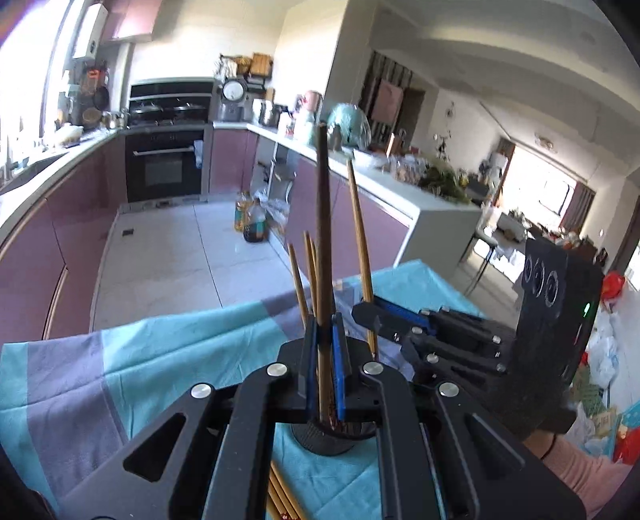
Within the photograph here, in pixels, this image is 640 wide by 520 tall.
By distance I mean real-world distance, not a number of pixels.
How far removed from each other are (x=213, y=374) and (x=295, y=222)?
1259mm

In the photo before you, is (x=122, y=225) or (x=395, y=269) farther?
(x=122, y=225)

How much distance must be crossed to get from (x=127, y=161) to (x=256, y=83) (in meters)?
1.553

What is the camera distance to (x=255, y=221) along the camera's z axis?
1774mm

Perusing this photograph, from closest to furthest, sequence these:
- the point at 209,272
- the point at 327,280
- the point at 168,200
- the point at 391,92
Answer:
the point at 327,280 → the point at 209,272 → the point at 168,200 → the point at 391,92

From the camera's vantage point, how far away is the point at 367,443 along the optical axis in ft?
0.740

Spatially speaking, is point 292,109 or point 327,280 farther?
point 292,109

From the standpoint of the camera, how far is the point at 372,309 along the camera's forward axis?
164mm

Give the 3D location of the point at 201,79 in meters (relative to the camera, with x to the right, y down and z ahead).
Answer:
(-1.175, -1.754, 1.714)

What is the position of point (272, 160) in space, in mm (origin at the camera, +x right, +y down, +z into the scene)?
(-362, -716, 1664)

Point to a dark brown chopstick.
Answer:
(323,223)

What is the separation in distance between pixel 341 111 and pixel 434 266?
46.93 inches

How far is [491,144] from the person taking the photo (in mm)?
4625

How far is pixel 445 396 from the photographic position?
2.40 inches

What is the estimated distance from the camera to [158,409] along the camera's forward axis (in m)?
0.192

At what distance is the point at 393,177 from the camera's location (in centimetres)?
99.9

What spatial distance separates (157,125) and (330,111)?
1453 mm

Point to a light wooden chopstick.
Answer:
(360,236)

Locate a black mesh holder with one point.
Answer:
(324, 438)

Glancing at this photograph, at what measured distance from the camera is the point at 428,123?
12.148 ft
